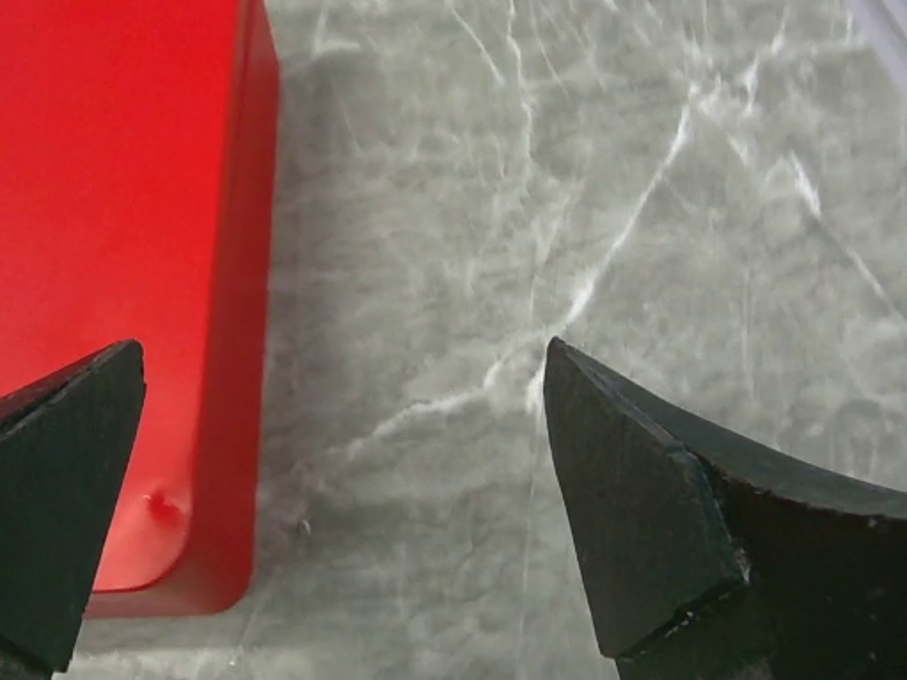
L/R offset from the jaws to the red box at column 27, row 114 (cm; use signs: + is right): -10.6
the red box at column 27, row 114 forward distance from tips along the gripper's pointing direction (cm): 10.4
